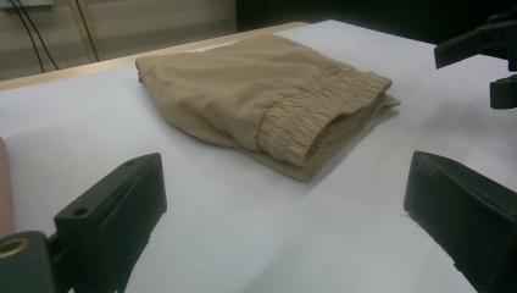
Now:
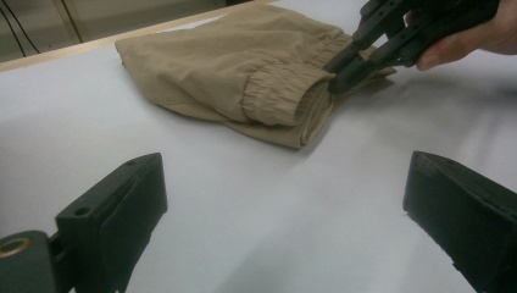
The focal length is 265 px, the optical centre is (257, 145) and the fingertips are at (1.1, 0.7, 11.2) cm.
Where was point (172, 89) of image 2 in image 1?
[192, 115]
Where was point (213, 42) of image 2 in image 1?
[233, 71]
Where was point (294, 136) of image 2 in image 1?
[303, 172]
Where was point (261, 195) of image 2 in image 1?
[268, 219]
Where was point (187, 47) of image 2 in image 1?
[207, 74]
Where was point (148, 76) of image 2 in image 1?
[169, 101]
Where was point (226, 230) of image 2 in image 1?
[231, 246]
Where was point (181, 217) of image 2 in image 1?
[187, 231]
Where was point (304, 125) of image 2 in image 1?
[313, 165]
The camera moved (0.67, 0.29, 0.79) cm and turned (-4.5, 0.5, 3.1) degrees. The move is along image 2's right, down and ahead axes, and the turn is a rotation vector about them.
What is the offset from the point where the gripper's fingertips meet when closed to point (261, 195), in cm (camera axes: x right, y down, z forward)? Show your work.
In image 1: (268, 219)
Lens distortion: small
Without the rotation = (268, 219) rotated by (4.5, -0.5, -3.1) degrees = (269, 196)
Shift in x = 269 - 261 = 8 px, too small to triangulate
Estimated depth ≈ 17.6 cm
Right of the camera = (x - centre x) * depth / focal length = (261 - 257) * 17.6 / 265 = 0.3 cm
Down from the camera = (y - centre y) * depth / focal length = (195 - 145) * 17.6 / 265 = 3.3 cm
Offset = (right, down, depth) - fingertips = (0.3, 3.3, 17.6) - (1.1, 0.7, 11.2) = (-0.8, 2.6, 6.4) cm
Would the fingertips close on that exact spot? no
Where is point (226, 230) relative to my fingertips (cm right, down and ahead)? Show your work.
In image 1: (231, 246)
Lens distortion: small, but the shift is too small to rely on once the turn is undone
Estimated depth ≈ 15.7 cm
Right of the camera = (x - centre x) * depth / focal length = (226 - 257) * 15.7 / 265 = -1.8 cm
Down from the camera = (y - centre y) * depth / focal length = (230 - 145) * 15.7 / 265 = 5.0 cm
Offset = (right, down, depth) - fingertips = (-1.8, 5.0, 15.7) - (1.1, 0.7, 11.2) = (-2.9, 4.3, 4.5) cm
Would the fingertips close on that exact spot? no
